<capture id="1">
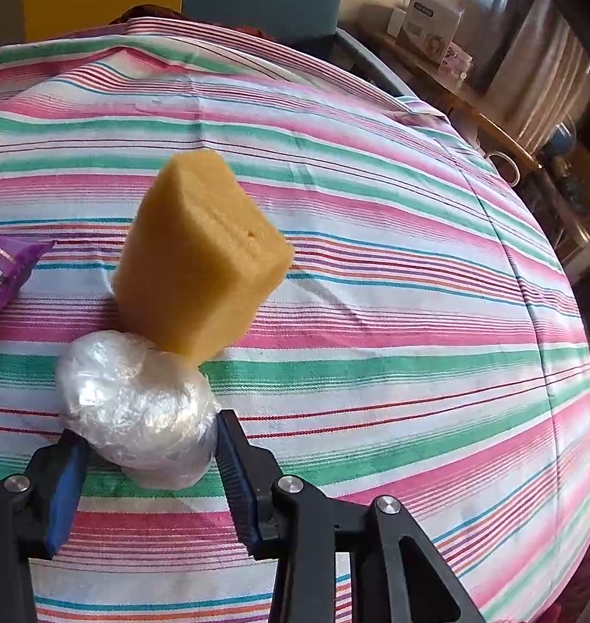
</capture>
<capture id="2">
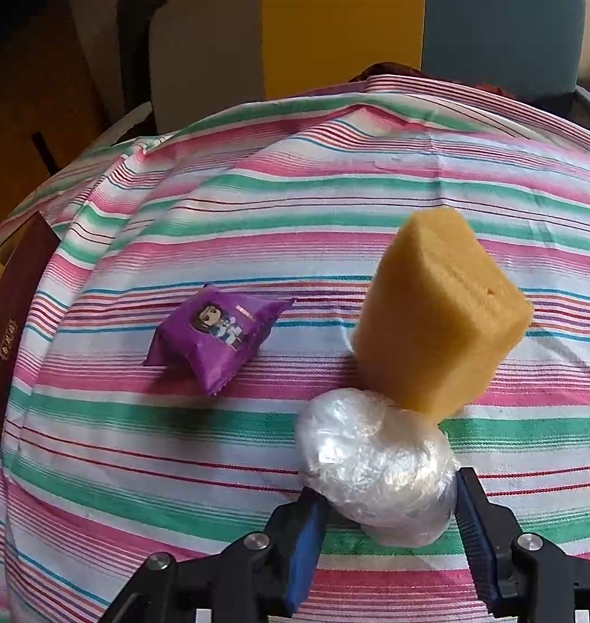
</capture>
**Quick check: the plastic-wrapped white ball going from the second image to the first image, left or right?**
left

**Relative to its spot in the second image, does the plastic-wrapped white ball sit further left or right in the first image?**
left

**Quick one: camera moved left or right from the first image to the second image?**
left

